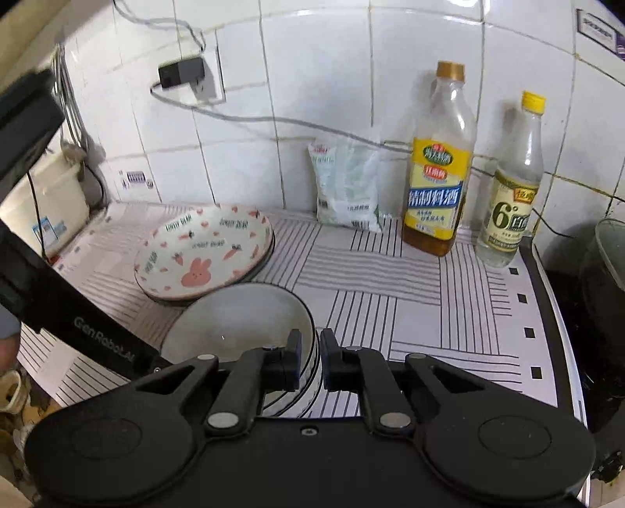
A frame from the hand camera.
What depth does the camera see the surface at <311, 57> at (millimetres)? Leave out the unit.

328

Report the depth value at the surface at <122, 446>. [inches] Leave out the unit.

1.6

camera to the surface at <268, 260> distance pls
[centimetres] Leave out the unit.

39.2

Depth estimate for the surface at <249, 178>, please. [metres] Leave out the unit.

0.495

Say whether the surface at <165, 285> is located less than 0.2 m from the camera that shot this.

no

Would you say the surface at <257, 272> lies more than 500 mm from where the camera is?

no

